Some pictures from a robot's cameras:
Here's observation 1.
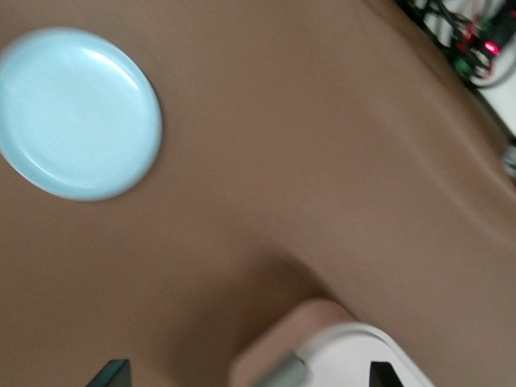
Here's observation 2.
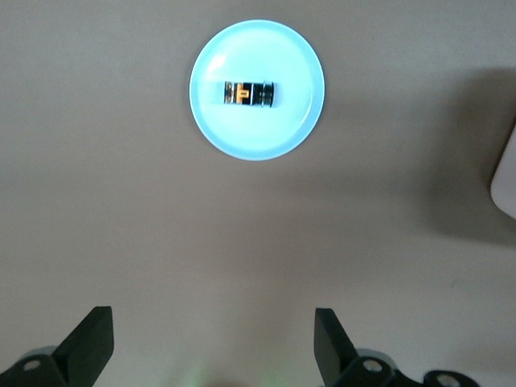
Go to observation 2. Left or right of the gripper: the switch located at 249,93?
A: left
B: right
B
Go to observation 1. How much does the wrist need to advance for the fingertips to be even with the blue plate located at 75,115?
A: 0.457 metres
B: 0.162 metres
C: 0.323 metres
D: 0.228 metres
C
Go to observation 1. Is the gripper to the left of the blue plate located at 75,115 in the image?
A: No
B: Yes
A
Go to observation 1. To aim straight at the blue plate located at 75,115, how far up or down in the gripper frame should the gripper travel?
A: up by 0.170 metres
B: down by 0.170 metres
A
